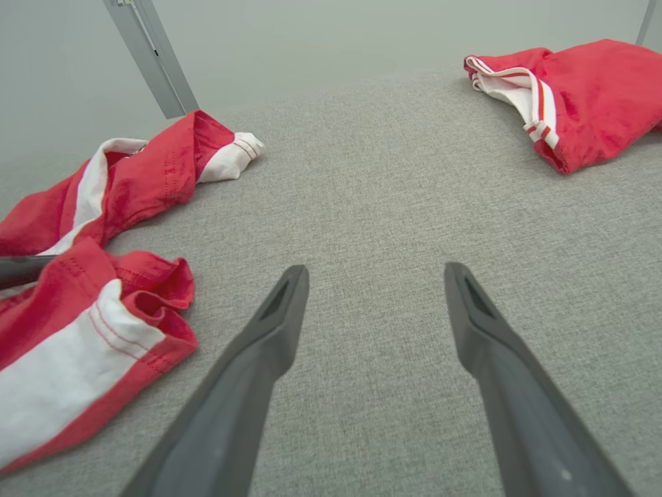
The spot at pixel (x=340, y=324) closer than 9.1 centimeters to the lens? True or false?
false
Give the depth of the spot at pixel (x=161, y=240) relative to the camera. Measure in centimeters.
23.3 centimeters
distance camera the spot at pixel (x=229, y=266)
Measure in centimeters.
20.6 centimeters
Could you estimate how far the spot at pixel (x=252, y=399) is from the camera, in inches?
2.8 inches
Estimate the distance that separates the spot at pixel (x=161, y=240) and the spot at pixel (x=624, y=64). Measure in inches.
14.9 inches
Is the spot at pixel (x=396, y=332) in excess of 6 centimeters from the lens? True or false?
true
